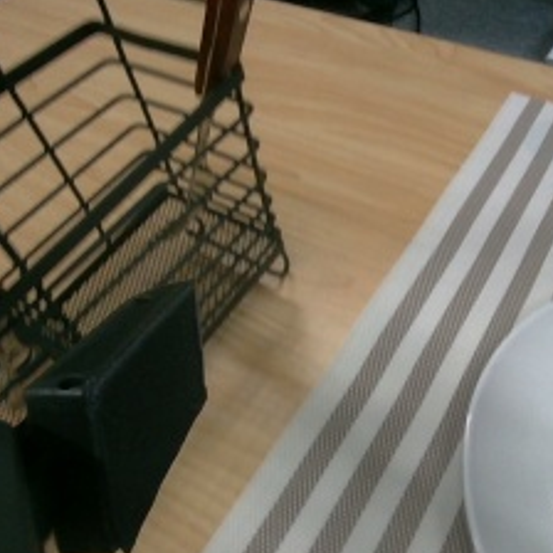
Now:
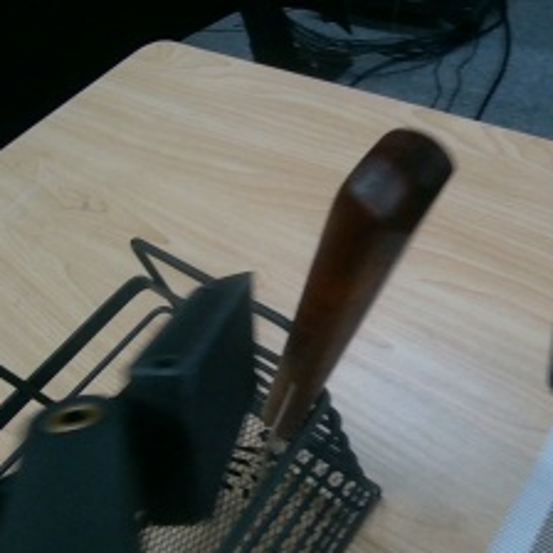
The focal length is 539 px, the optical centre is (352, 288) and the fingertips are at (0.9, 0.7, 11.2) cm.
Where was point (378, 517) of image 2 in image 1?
[288, 285]
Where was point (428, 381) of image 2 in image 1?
[329, 196]
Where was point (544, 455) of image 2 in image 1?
[428, 223]
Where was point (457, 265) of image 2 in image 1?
[357, 121]
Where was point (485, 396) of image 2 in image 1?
[374, 203]
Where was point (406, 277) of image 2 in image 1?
[314, 130]
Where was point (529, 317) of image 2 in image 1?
[410, 153]
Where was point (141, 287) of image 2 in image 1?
[92, 31]
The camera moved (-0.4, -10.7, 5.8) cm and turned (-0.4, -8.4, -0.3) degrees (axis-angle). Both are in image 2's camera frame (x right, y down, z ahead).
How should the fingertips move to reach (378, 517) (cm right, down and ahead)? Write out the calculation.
Match in image 1: (288, 285)
Lens distortion: small
Corrected for the turn = (288, 285) rotated by (0.4, 8.4, 0.3) degrees = (367, 281)
Shift in y = 281 - 517 = -236 px
Pixels from centre = 281 - 288 = -7 px
Depth = (focal length * move down - pixels from centre * move ahead) / shift = (539 * (-10.7) - (-7) * 5.8) / (-236) = (-5767.3 - (-40.6)) / (-236) = -5726.7 / (-236) = 24.3 cm
Right of the camera = (x - centre x) * depth / focal length = (378 - 352) * 24.3 / 539 = 1.2 cm
Down from the camera = (y - centre y) * depth / focal length = (517 - 288) * 24.3 / 539 = 10.3 cm
Offset = (right, down, depth) - fingertips = (1.2, 10.3, 24.3) - (0.9, 0.7, 11.2) = (0.3, 9.6, 13.1) cm
Between the fingers? no
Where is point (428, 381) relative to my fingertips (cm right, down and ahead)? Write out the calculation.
Match in image 1: (329, 196)
Lens distortion: small
Corrected for the turn = (329, 196) rotated by (0.4, 8.4, 0.3) degrees = (409, 192)
Shift in y = 192 - 381 = -189 px
Pixels from centre = 192 - 288 = -96 px
Depth = (focal length * move down - pixels from centre * move ahead) / shift = (539 * (-10.7) - (-96) * 5.8) / (-189) = (-5767.3 - (-556.8)) / (-189) = -5210.5 / (-189) = 27.6 cm
Right of the camera = (x - centre x) * depth / focal length = (428 - 352) * 27.6 / 539 = 3.9 cm
Down from the camera = (y - centre y) * depth / focal length = (381 - 288) * 27.6 / 539 = 4.8 cm
Offset = (right, down, depth) - fingertips = (3.9, 4.8, 27.6) - (0.9, 0.7, 11.2) = (3.0, 4.1, 16.4) cm
Between the fingers? no
